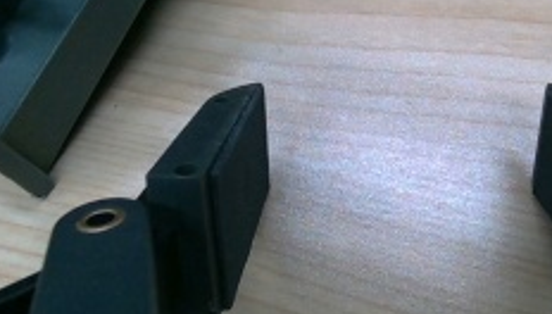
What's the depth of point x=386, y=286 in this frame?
About 9.8 cm.
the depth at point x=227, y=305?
About 7.4 cm.
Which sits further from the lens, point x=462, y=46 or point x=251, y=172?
Point x=462, y=46.
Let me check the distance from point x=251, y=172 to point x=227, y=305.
About 2.1 cm.
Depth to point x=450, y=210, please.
About 10.1 cm.
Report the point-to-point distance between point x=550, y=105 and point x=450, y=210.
About 3.1 cm.
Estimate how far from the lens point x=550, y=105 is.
About 8.0 cm.
